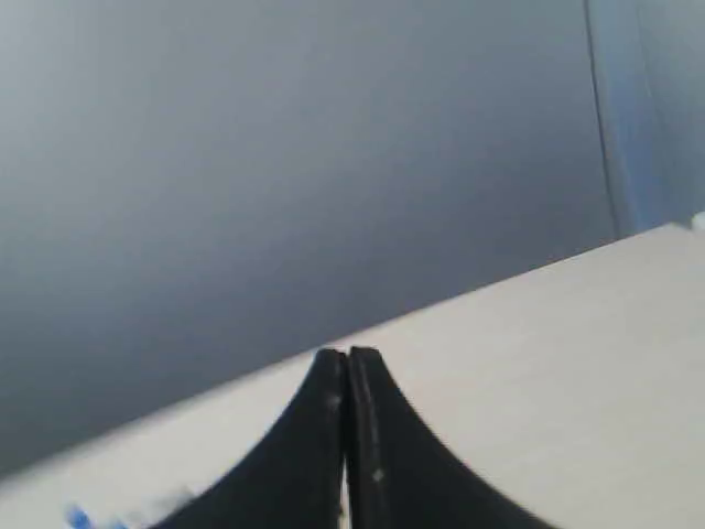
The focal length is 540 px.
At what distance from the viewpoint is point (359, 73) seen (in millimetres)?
816

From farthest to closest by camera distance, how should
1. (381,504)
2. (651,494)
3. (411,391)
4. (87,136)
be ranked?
(87,136) > (411,391) > (651,494) > (381,504)

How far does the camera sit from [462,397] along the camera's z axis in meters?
0.499

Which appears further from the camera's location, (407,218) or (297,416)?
(407,218)

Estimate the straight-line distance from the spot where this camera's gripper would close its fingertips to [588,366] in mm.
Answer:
408

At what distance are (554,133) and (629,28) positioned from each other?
173 millimetres

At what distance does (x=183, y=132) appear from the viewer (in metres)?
0.813

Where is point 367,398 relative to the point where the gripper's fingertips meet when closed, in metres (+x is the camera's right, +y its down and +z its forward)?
(0.003, -0.005, -0.027)

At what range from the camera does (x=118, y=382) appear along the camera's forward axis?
0.923 m

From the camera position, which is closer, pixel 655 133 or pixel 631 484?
pixel 631 484

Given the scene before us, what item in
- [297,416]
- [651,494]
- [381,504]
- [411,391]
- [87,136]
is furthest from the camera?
[87,136]

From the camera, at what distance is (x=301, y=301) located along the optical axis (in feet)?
3.003

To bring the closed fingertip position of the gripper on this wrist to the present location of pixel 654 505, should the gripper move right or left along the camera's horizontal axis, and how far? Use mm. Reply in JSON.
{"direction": "right", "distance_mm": 182}

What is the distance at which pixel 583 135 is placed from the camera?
0.856 m

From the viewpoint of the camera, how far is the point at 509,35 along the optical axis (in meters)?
0.814

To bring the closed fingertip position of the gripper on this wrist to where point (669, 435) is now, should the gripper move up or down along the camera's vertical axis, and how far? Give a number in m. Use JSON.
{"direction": "down", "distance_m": 0.098}

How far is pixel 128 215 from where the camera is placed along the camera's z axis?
84.2cm

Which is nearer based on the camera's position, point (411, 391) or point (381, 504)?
point (381, 504)

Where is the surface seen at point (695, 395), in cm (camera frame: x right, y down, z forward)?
(24.5, 10.9, 39.0)

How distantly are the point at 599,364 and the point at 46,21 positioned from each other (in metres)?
0.791

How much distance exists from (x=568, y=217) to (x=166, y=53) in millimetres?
676

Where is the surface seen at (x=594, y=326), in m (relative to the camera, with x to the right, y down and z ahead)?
(0.228, 0.079, 0.514)

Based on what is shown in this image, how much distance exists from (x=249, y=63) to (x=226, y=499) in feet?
2.616

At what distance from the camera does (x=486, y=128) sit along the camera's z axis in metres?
0.858

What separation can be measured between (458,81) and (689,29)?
0.983ft

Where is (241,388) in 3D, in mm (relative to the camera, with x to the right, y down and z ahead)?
(-143, 191, 711)

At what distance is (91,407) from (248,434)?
0.473m
